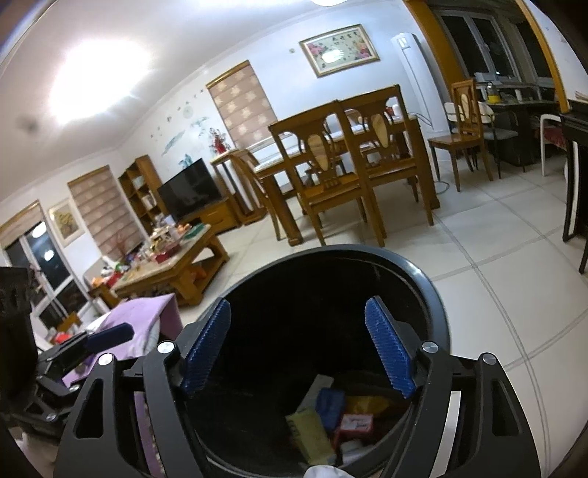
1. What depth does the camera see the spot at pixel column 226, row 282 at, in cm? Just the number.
203.7
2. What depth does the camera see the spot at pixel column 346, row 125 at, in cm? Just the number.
119.8
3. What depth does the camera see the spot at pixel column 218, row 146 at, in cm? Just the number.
296.3
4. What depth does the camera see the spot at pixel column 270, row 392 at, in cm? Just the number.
31.7
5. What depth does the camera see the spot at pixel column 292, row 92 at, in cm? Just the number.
280.5
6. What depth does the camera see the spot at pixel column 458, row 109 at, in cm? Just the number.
162.6
